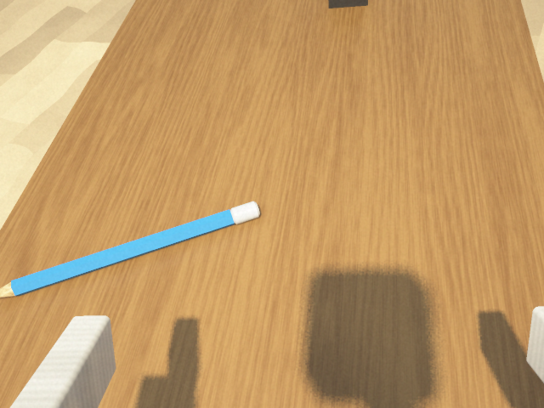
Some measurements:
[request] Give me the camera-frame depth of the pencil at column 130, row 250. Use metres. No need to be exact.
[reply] 0.23
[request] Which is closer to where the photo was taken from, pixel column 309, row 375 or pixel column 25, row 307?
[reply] pixel column 309, row 375
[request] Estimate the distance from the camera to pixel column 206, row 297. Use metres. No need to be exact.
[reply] 0.22
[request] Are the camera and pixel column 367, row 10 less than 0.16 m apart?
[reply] No
